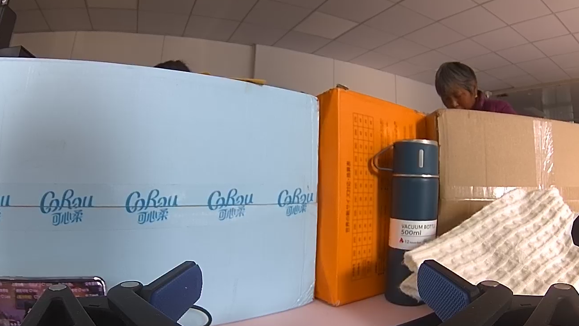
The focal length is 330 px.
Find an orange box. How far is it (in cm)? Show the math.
Pixel: (350, 210)
Edge pixels: (368, 297), (371, 97)
Size in the image = √((371 − 368)² + (297 − 97)²) = 200 px
Physical size ≈ 28.2 cm
Depth = focal length × physical size ÷ size in the image = 330 × 28.2 ÷ 200 = 46.5 cm
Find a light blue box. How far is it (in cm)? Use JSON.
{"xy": [132, 188], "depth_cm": 28.2}
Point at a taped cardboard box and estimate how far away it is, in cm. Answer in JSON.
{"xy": [524, 161], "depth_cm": 46.4}
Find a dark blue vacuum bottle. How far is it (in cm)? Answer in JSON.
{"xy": [412, 219], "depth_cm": 41.1}
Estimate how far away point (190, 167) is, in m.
0.320
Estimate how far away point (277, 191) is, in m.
0.387
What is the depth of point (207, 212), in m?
0.332
